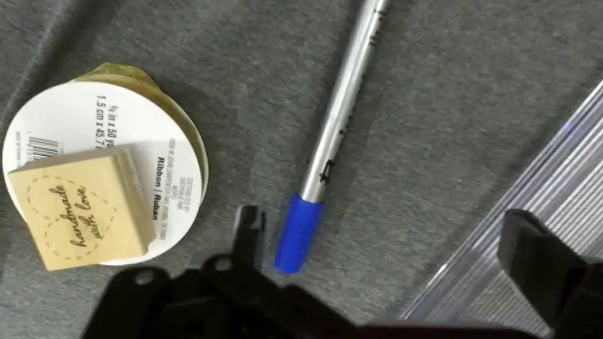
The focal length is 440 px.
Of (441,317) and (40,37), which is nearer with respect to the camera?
(40,37)

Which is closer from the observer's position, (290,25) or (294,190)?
(290,25)

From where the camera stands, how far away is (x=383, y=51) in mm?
223

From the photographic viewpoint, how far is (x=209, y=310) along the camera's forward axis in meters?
0.11

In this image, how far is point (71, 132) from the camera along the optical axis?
0.21 m

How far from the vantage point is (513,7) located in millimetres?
217

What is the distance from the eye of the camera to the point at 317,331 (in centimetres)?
8.4

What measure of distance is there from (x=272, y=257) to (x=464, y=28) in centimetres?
16.1

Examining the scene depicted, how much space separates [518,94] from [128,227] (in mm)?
205

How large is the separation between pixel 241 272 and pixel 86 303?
204 mm

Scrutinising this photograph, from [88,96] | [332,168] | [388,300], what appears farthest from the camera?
[388,300]

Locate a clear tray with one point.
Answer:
(557, 223)

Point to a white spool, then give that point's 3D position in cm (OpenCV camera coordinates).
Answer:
[177,169], at (-6.2, 0.0, 22.1)

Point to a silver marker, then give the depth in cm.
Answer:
(347, 87), 22.0 cm

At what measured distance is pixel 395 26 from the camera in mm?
219

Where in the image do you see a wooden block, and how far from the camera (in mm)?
[78,211], 202 mm

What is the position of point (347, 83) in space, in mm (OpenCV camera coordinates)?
(23, -42, 219)

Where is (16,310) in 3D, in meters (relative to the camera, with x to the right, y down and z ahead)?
(-0.174, 0.086, 0.271)

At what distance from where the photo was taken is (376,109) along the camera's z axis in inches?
9.14

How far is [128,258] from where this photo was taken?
0.21 metres

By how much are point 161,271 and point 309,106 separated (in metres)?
0.14
